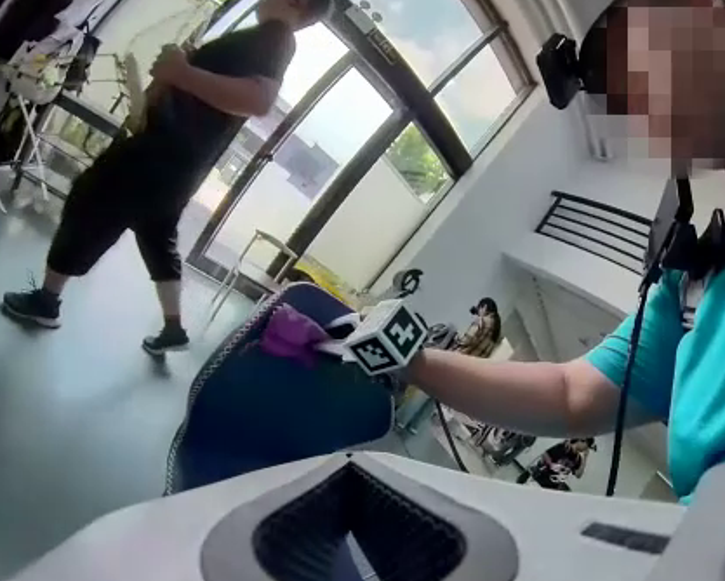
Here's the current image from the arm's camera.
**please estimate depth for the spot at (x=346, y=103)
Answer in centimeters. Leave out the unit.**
216.8

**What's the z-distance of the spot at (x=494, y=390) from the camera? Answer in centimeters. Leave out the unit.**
31.6

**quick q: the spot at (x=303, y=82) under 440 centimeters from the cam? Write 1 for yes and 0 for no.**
1

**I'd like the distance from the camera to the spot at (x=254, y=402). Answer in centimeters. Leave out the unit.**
41.2

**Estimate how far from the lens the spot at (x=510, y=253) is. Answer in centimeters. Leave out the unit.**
323.7

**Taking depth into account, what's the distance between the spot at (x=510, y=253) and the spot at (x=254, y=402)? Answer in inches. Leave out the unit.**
141.8

